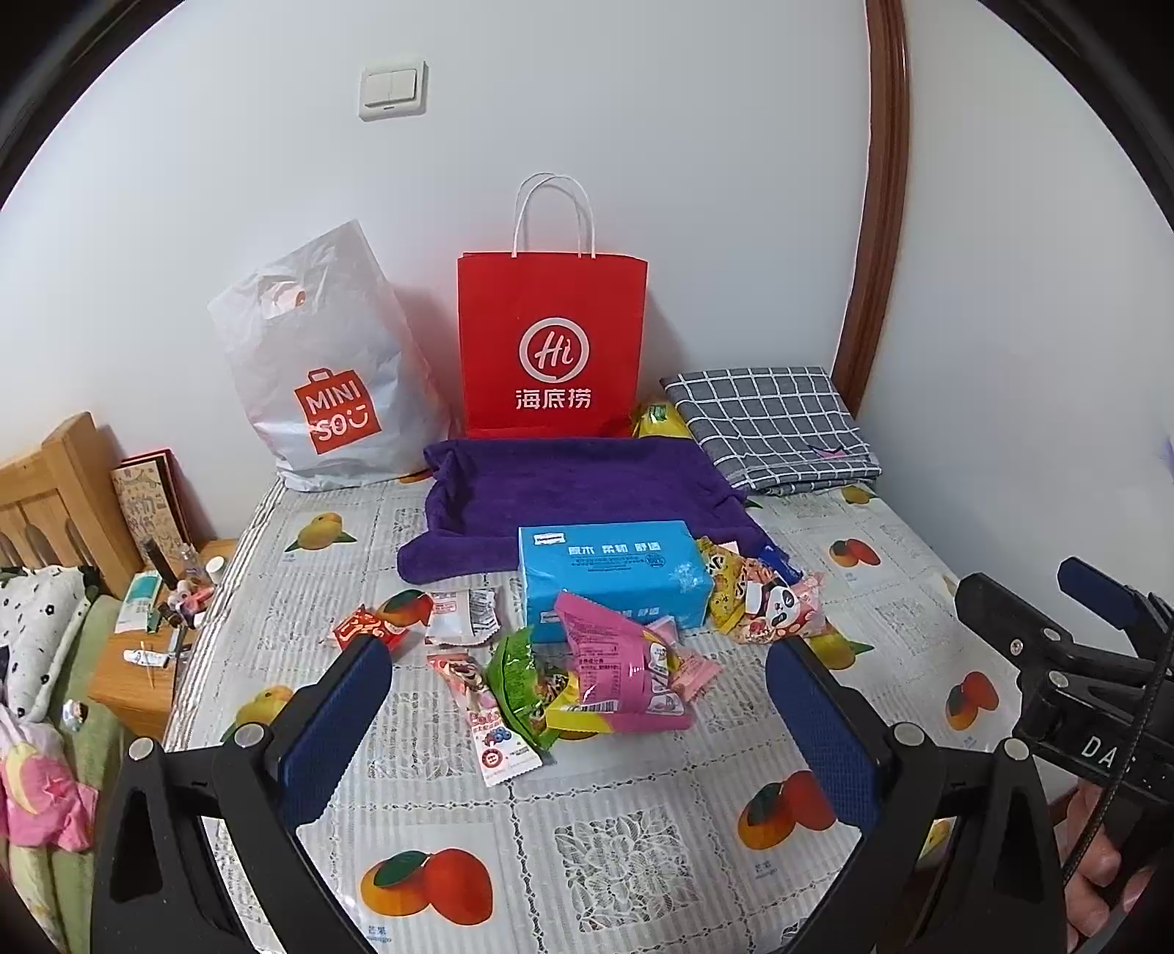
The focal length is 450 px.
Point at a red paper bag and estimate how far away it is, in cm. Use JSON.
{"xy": [552, 326], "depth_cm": 50.7}
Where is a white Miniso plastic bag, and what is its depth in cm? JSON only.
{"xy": [332, 379], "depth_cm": 44.4}
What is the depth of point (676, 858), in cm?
21.8
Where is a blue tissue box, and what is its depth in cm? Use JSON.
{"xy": [646, 571], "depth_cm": 35.9}
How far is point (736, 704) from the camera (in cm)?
31.7
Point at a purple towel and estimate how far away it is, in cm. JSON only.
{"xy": [495, 488], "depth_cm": 54.6}
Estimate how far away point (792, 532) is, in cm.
51.2
